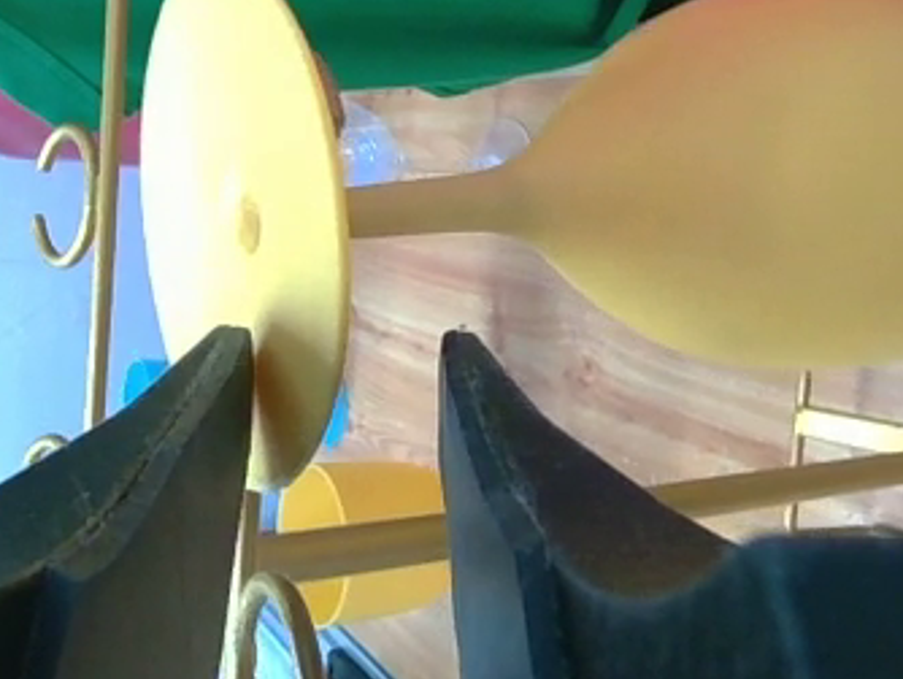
How far off is the curled hook @ (x=63, y=136) from the hand's fingertips? Roughly is fine. Don't use digits.
Answer:
One hundred twenty-five millimetres
